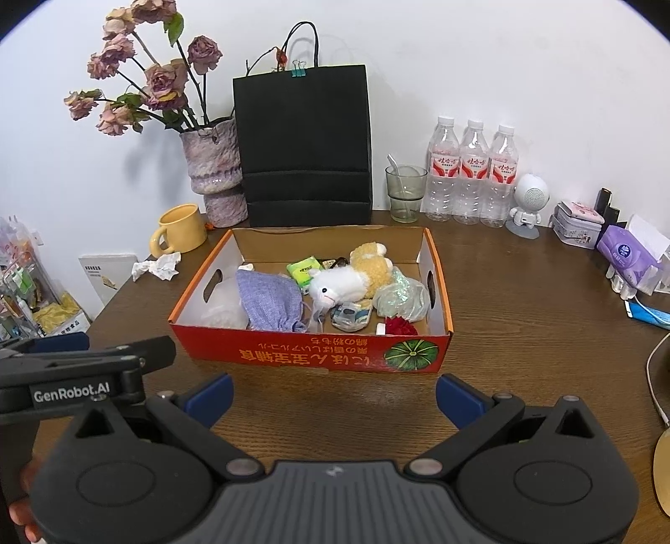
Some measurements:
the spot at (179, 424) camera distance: 0.068 m
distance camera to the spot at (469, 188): 0.576 m
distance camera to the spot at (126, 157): 0.695 m
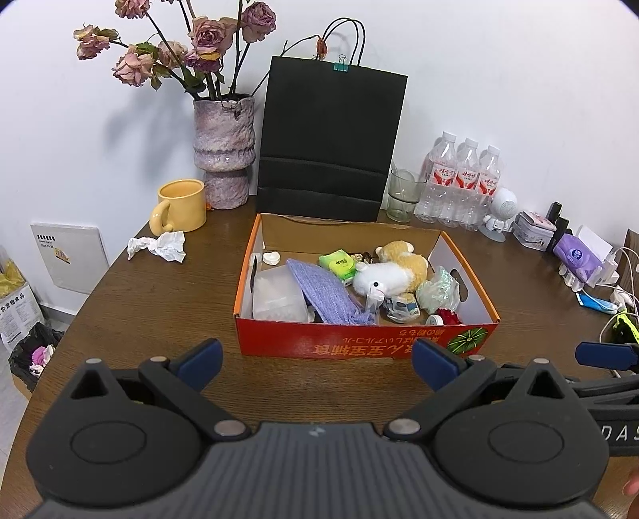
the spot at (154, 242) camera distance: 0.472 m
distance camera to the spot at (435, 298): 0.408 m
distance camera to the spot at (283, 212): 0.615 m
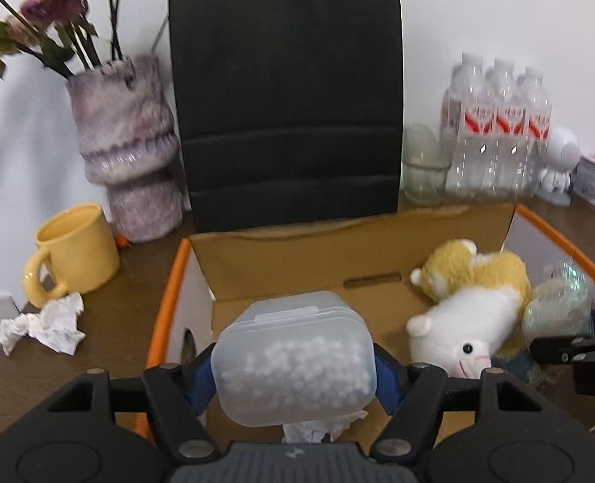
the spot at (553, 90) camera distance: 0.439 m
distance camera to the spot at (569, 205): 0.466 m
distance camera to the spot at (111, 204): 0.408 m
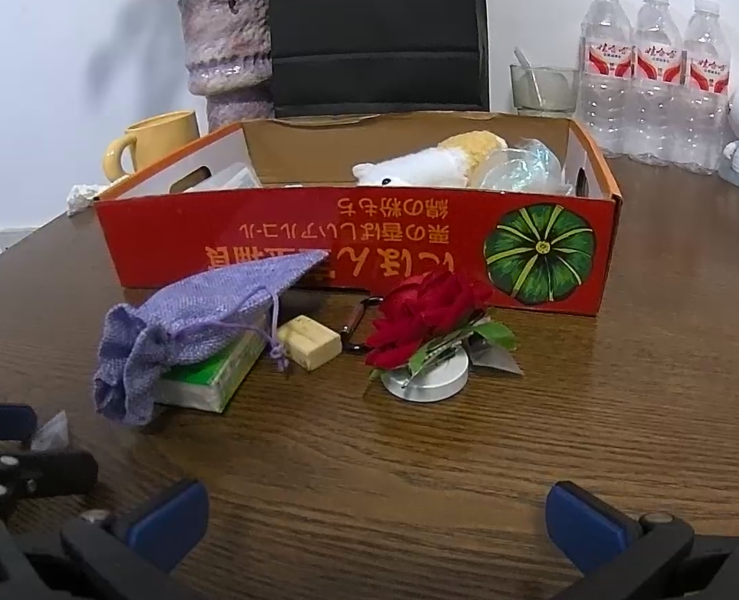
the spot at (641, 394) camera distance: 0.219 m
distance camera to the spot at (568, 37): 0.574 m
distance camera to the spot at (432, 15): 0.515 m
